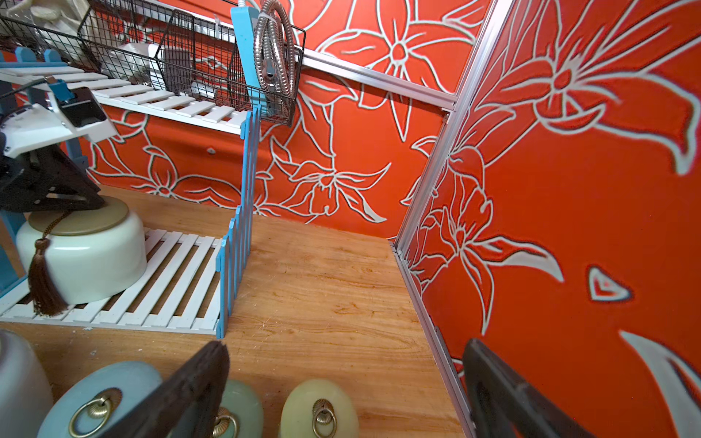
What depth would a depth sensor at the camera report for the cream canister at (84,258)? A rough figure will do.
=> Approx. 0.33 m.
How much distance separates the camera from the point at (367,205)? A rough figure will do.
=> Approx. 0.73 m.
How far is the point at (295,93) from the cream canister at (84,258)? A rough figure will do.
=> Approx. 0.41 m.
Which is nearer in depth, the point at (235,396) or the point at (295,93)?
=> The point at (235,396).
